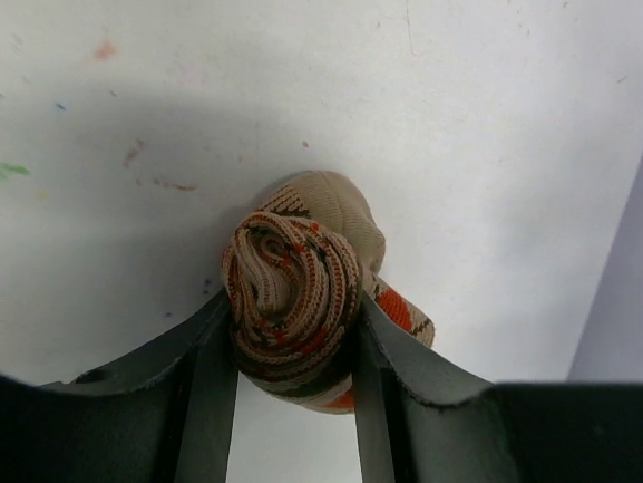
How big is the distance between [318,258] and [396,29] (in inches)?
4.45

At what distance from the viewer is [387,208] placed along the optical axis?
0.672ft

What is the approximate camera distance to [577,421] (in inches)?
1.28

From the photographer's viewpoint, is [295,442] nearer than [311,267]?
No

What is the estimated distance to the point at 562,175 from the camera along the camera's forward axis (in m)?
0.324

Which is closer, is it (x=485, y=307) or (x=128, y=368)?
(x=128, y=368)

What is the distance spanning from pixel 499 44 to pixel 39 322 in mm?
239

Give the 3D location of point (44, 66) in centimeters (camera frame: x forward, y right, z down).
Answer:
(10.6, -6.9, -4.3)

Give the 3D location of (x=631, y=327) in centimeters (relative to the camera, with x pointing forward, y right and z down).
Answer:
(48.1, 34.3, 9.5)

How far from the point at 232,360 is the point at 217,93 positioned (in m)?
0.082

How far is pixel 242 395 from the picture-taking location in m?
0.179

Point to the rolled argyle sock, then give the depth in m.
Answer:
[328,213], 0.150 m

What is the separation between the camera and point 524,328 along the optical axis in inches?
14.32

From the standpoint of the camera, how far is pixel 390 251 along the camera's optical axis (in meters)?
0.215

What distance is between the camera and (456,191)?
239 millimetres

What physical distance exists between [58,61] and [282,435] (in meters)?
0.172

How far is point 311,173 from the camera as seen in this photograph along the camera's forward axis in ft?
0.539
